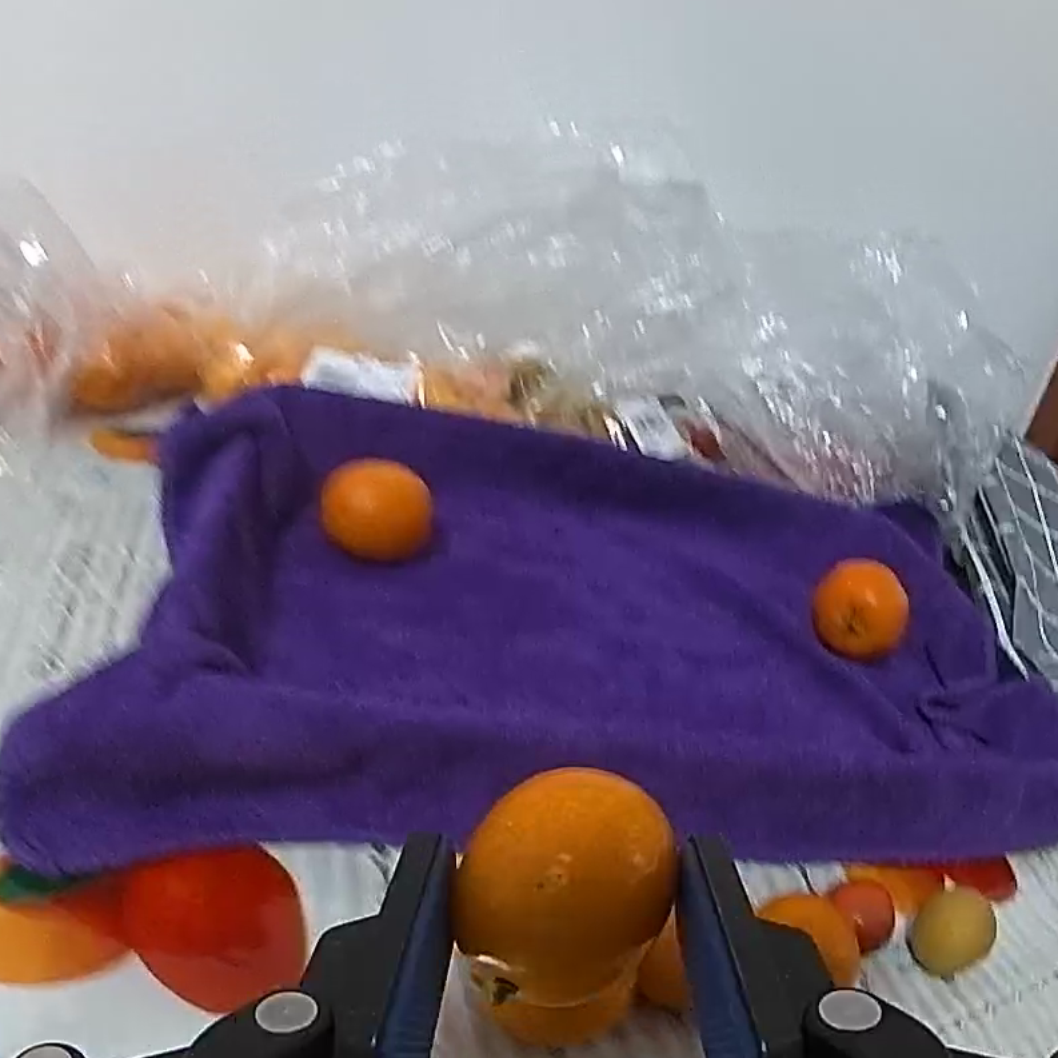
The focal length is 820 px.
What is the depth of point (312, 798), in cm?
18.4
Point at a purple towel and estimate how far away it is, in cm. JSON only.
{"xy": [603, 609], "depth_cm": 31.5}
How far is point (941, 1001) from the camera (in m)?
0.205
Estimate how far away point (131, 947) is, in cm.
14.9
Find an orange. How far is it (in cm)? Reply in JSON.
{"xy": [374, 507], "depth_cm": 28.1}
